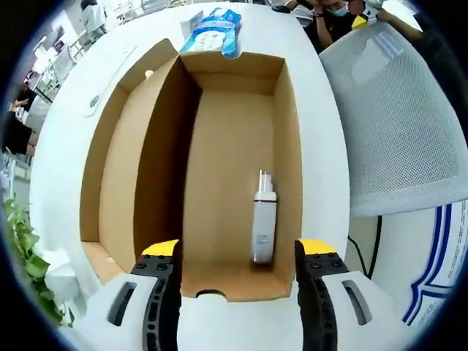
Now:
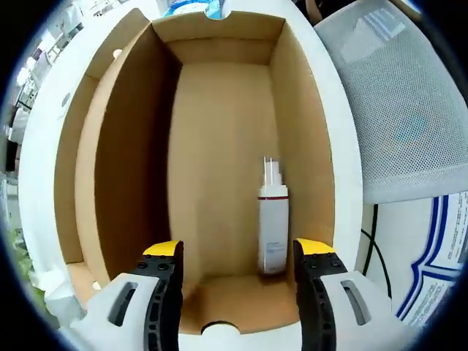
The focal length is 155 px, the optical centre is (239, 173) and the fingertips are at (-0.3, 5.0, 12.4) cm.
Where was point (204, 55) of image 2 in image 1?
[220, 84]
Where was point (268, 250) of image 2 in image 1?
[257, 241]
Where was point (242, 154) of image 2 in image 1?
[244, 167]
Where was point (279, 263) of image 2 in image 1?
[266, 254]
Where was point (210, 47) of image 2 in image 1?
[225, 78]
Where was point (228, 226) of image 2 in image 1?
[229, 221]
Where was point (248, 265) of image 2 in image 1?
[242, 255]
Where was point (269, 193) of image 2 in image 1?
[262, 197]
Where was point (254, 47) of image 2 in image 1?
[260, 81]
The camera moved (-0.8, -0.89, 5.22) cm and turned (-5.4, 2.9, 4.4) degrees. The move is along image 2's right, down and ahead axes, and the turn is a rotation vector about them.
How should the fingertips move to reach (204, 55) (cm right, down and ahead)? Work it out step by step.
Same point in image 1: (220, 84)
Lens distortion: too large to triangulate
Depth ≈ 15.9 cm
Right of the camera ≈ -4.7 cm
Down from the camera ≈ -15.9 cm
From the fingertips = (right, down, depth) − fingertips = (-4.7, -15.9, 15.9) − (-0.3, 5.0, 12.4) = (-4.4, -20.9, 3.5) cm
If I closed now, would that point be between the fingertips? no
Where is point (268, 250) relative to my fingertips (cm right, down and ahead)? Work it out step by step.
Same point in image 1: (257, 241)
Lens distortion: too large to triangulate
Depth ≈ 13.4 cm
Right of the camera ≈ 2.8 cm
Down from the camera ≈ 7.4 cm
From the fingertips = (right, down, depth) − fingertips = (2.8, 7.4, 13.4) − (-0.3, 5.0, 12.4) = (3.1, 2.4, 1.0) cm
If I closed now, would that point be between the fingertips? no
